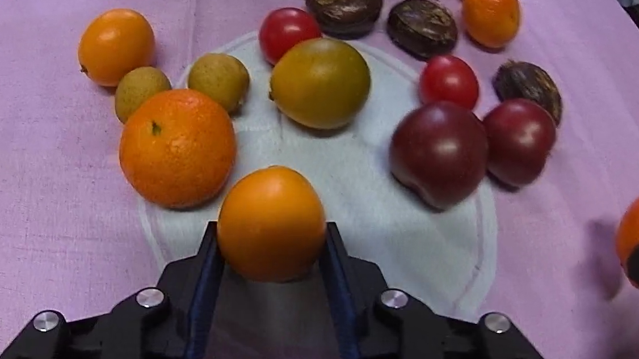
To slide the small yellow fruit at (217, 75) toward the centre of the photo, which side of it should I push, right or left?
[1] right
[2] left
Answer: 2
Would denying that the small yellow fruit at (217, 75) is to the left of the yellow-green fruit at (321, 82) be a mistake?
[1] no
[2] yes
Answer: 2
